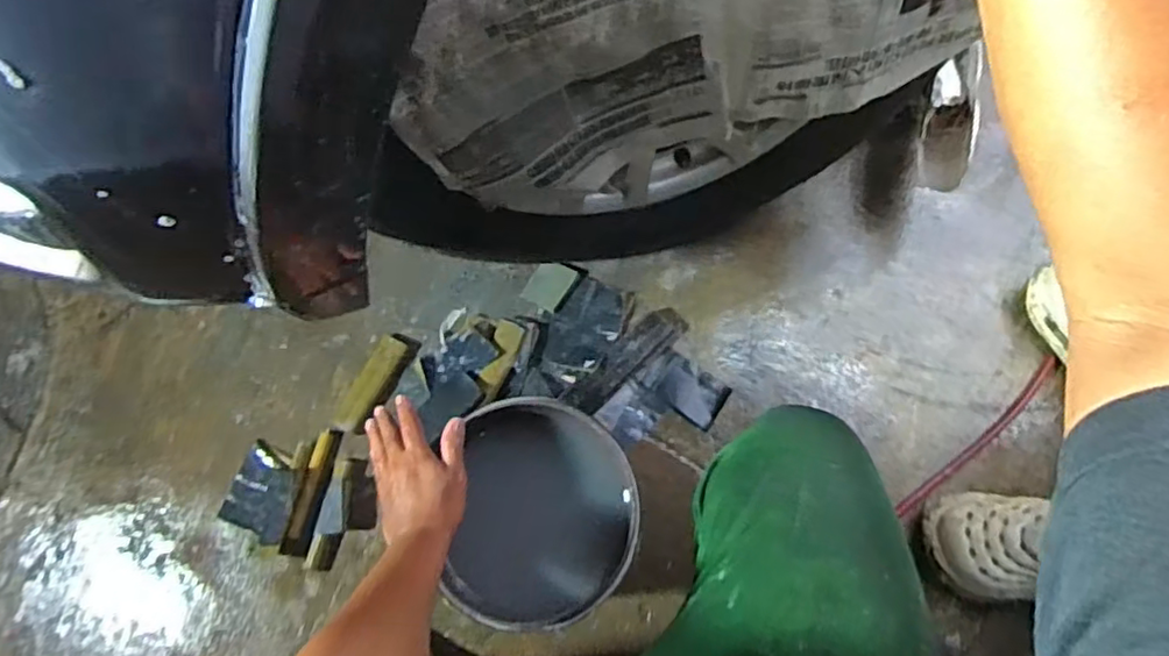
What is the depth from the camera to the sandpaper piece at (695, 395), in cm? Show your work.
Edges: (664, 375), (720, 411)
Real size across the line of sight ≈ 9.2 cm
Apparent size = √((720 − 664)² + (411 − 375)²) = 67 px
Focal length ≈ 720 px
Depth = focal length × real size / apparent size = 720 × 9.2 / 67 = 98.9 cm
